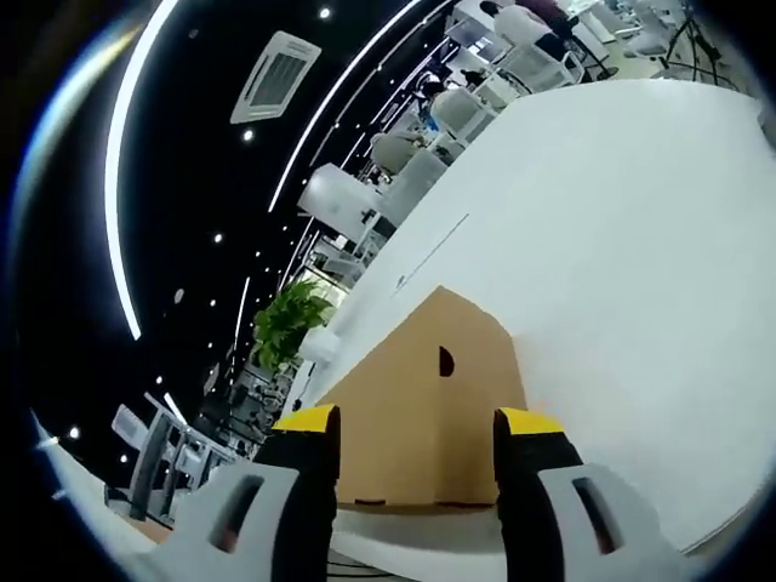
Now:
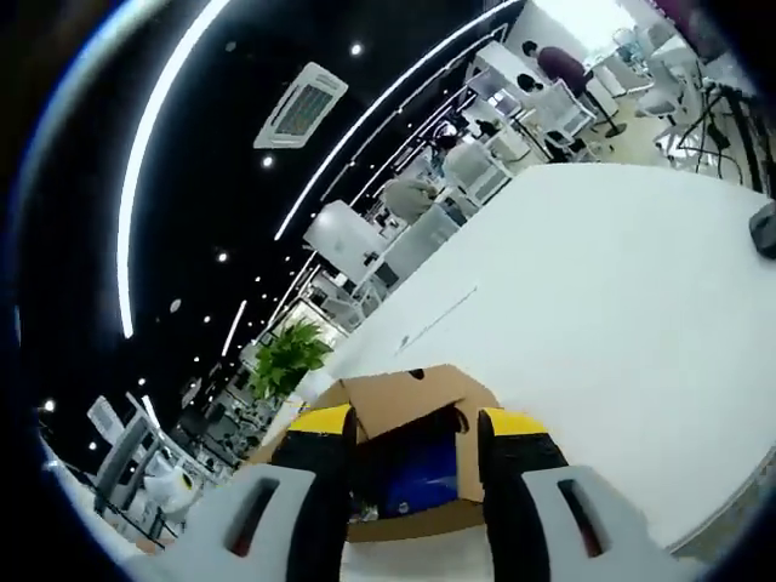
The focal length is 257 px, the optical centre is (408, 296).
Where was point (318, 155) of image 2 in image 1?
[300, 122]
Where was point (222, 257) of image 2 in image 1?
[217, 238]
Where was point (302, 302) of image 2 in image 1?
[307, 270]
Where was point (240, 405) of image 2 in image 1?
[261, 382]
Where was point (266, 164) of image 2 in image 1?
[246, 138]
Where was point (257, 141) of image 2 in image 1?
[234, 116]
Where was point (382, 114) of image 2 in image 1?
[361, 73]
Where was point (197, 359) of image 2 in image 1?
[210, 345]
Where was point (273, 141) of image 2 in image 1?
[250, 114]
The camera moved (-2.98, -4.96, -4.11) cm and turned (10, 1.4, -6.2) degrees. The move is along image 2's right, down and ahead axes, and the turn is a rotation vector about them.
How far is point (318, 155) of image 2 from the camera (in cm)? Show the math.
Match in image 1: (300, 122)
Lens distortion: too large to triangulate
Depth by eye ≈ 333.1 cm
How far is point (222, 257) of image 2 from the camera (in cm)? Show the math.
Match in image 1: (217, 238)
Lens distortion: too large to triangulate
Depth by eye ≈ 301.3 cm
